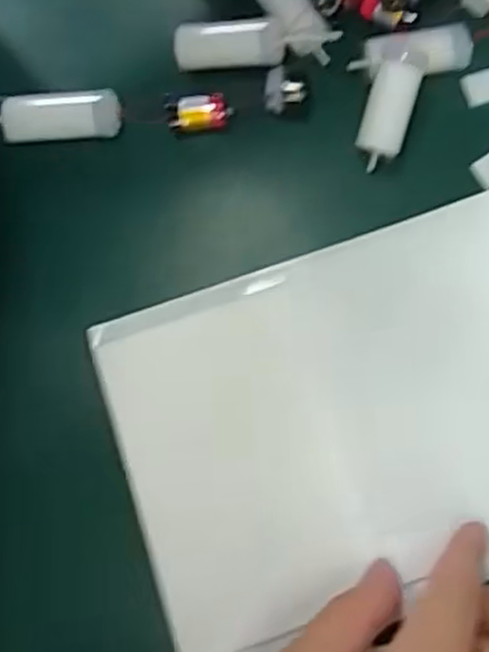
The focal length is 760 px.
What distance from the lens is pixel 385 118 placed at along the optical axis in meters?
0.33

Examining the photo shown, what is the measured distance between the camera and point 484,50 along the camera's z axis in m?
0.34

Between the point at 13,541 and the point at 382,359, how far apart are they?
0.19m

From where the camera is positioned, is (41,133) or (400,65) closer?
(400,65)

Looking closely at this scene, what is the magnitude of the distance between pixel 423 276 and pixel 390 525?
0.11 meters

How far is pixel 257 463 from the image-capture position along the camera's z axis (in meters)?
0.34

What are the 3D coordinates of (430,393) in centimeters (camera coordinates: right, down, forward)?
(8.3, 2.9, 33.4)

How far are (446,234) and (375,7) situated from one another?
0.12 metres

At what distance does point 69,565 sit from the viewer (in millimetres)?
379

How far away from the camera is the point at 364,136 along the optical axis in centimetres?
33.0

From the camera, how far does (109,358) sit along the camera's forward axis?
13.64 inches

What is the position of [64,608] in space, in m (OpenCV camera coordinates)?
(-0.078, 0.124, 0.374)

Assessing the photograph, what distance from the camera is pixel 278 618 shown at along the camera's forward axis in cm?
32.2

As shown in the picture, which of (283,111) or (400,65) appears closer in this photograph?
(400,65)

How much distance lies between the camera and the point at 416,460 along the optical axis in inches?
12.99

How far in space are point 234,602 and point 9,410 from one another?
136 millimetres

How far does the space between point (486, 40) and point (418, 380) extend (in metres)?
0.17

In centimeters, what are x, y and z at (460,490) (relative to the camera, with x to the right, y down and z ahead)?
(9.2, 6.9, 32.2)

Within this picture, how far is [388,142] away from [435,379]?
108mm

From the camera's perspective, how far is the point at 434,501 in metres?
0.32
